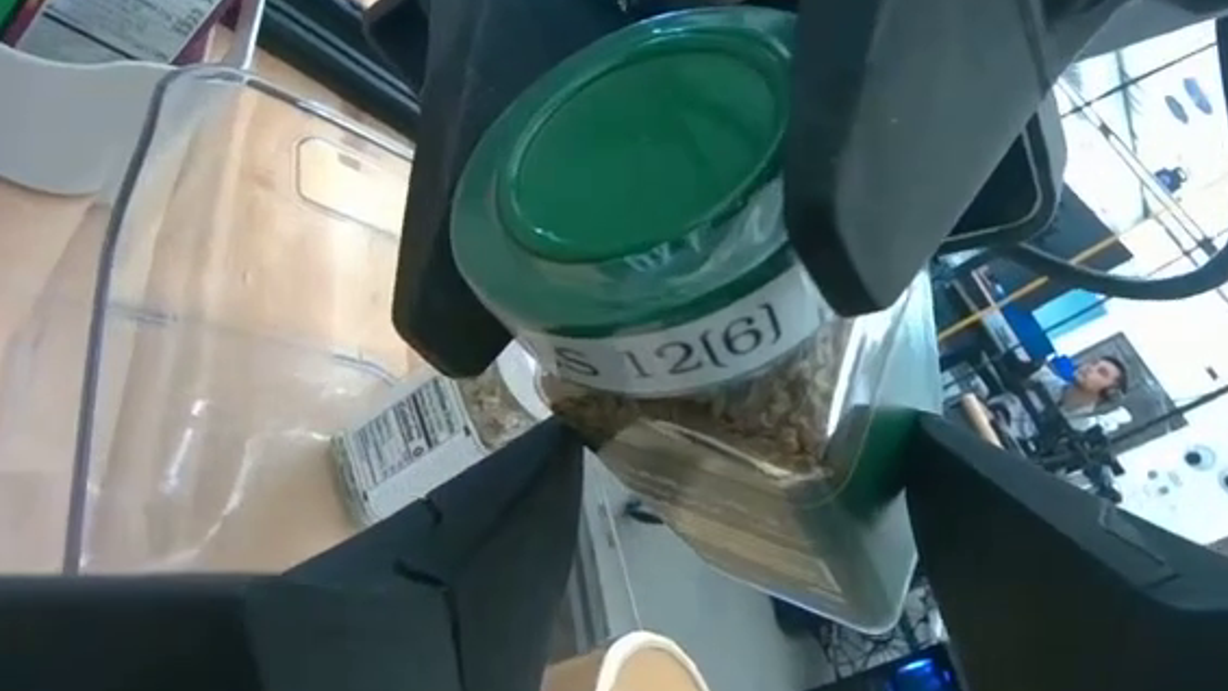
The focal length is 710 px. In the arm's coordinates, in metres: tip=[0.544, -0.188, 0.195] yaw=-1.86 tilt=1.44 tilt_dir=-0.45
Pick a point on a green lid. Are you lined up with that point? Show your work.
Green lid: at (642, 153)
Spot straight below the gripper: below the picture
Error right in the picture ≈ -0.049 m
Error up in the picture ≈ -0.015 m (measured in the arm's xy plane; from this camera angle, the point appears above the landing spot)
Picture right, in the arm's axes = (cos(yaw), sin(yaw)) = (cos(-1.86), sin(-1.86)) = (-0.285, -0.958)
Picture up, in the arm's axes = (-sin(yaw), cos(yaw)) = (0.958, -0.285)
Move = error right × picture right + error up × picture up = -0.049 × (-0.285, -0.958) + (-0.015) × (0.958, -0.285) = (0.000, 0.051) m
New position = tip + move = (0.544, -0.188) + (0.000, 0.051) = (0.544, -0.137) m
Length of the move = √(0.000² + 0.051²) = 0.051 m
Lined up (within 0.02 m)? 0.051 ≥ 0.02, so no
